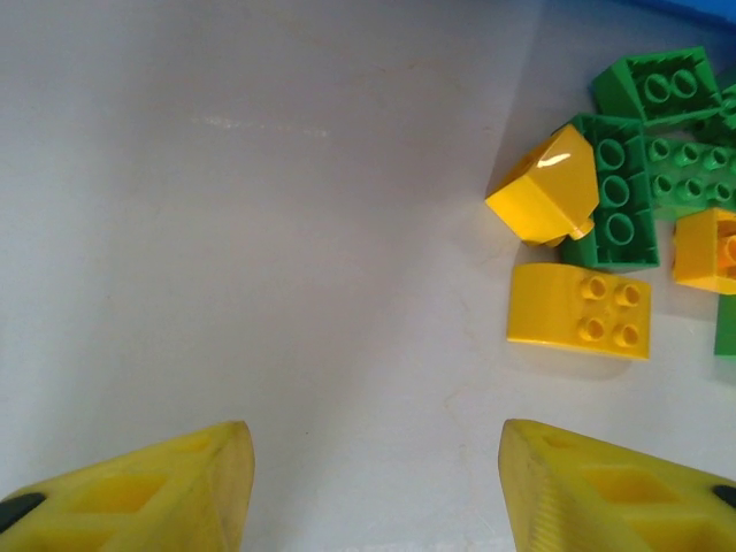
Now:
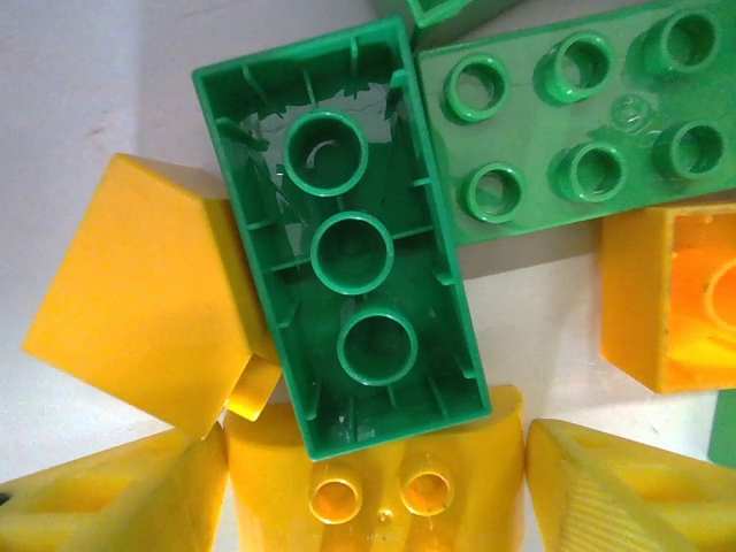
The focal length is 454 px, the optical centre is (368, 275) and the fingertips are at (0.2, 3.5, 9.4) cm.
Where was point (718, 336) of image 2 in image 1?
[729, 264]
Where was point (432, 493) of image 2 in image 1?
[631, 298]
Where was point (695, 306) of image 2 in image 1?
[721, 250]
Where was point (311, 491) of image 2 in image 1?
[589, 280]
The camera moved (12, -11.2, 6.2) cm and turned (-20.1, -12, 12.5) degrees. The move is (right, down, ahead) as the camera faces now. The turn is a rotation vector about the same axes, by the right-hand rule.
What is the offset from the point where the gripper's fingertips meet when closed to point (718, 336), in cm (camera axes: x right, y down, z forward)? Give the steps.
Match in image 1: (729, 264)
Lens distortion: small
Without the rotation = (729, 264) rotated by (20.1, 12, -12.5) degrees = (947, -54)
Shift in y = -54 - 336 = -390 px
Pixels from centre = -54 - 275 = -329 px
Depth = (focal length · move down - pixels from centre · move ahead) / shift = (454 · (-11.2) - (-329) · 6.2) / (-390) = (-5084.8 - (-2039.8)) / (-390) = -3045 / (-390) = 7.8 cm
Right of the camera = (x - centre x) · depth / focal length = (718 - 368) · 7.8 / 454 = 6.0 cm
Down from the camera = (y - centre y) · depth / focal length = (336 - 275) · 7.8 / 454 = 1.0 cm
Offset = (right, down, depth) - fingertips = (6.0, 1.0, 7.8) - (0.2, 3.5, 9.4) = (5.8, -2.5, -1.6) cm
Between the fingers? no
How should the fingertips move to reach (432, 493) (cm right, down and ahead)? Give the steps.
Match in image 1: (631, 298)
Lens distortion: small
Without the rotation = (631, 298) rotated by (20.1, 12, -12.5) degrees = (785, 38)
Shift in y = 38 - 493 = -455 px
Pixels from centre = 38 - 275 = -237 px
Depth = (focal length · move down - pixels from centre · move ahead) / shift = (454 · (-11.2) - (-237) · 6.2) / (-455) = (-5084.8 - (-1469.4)) / (-455) = -3615.4 / (-455) = 7.9 cm
Right of the camera = (x - centre x) · depth / focal length = (432 - 368) · 7.9 / 454 = 1.1 cm
Down from the camera = (y - centre y) · depth / focal length = (493 - 275) · 7.9 / 454 = 3.8 cm
Offset = (right, down, depth) - fingertips = (1.1, 3.8, 7.9) - (0.2, 3.5, 9.4) = (0.9, 0.3, -1.5) cm
Between the fingers? yes
